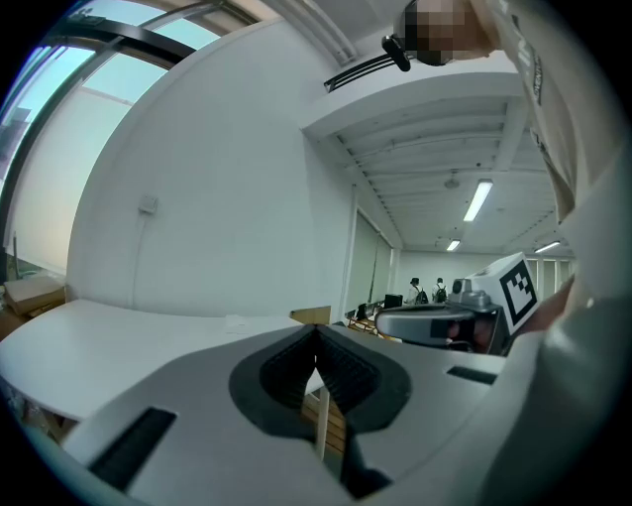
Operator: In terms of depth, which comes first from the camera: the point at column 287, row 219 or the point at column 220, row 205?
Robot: point at column 220, row 205
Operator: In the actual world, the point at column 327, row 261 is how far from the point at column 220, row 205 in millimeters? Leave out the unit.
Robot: 1123
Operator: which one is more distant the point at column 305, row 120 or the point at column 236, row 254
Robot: point at column 305, row 120
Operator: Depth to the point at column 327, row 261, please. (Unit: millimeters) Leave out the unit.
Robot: 1575
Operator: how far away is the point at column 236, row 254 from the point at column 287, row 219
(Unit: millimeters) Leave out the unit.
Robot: 477
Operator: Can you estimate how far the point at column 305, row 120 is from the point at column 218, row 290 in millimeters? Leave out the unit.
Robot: 1576
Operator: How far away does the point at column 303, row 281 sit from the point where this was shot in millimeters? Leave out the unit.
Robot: 1298
